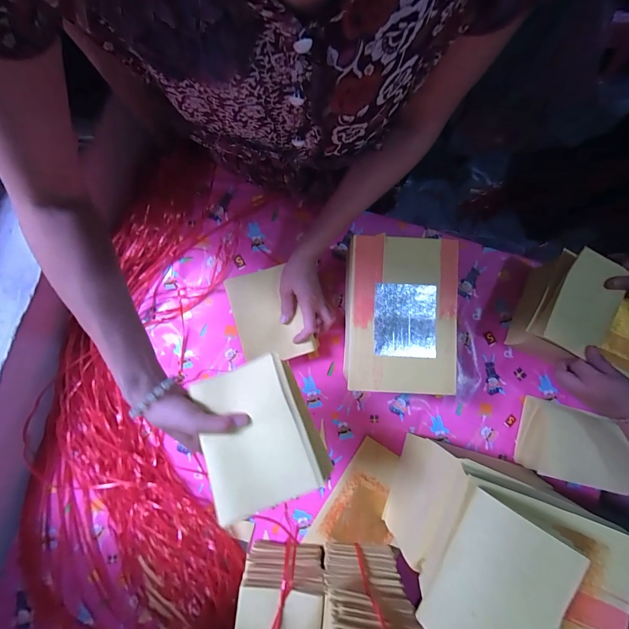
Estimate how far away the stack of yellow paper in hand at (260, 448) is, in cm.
36.6
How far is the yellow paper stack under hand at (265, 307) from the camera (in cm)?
53.7
